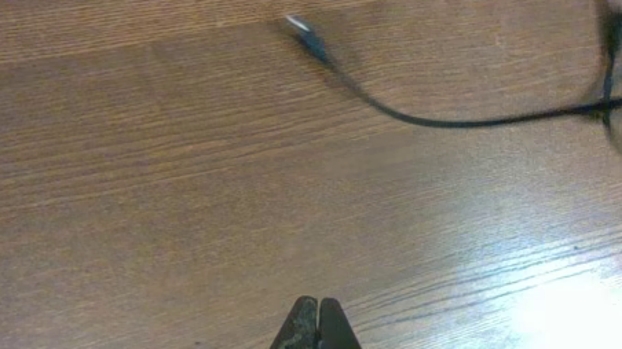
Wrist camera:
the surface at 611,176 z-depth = 41 cm
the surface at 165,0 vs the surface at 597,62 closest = the surface at 165,0
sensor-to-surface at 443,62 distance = 37 cm
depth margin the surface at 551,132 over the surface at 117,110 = 7 cm
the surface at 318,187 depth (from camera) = 36 cm
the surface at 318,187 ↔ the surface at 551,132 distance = 22 cm
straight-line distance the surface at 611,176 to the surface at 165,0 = 42 cm
